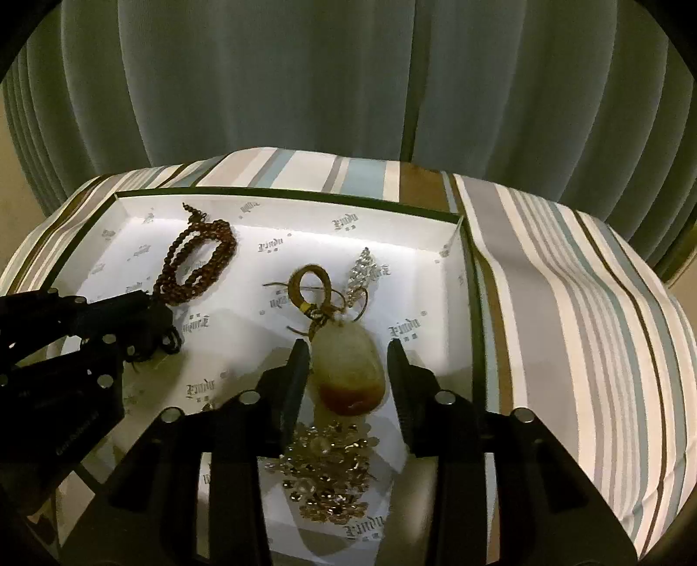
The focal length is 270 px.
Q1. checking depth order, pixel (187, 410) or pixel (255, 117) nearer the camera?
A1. pixel (187, 410)

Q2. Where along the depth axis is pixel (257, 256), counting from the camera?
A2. 17.8 centimeters

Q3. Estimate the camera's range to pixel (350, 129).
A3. 45.9 centimeters

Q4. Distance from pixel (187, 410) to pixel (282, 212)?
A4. 14.3 centimeters

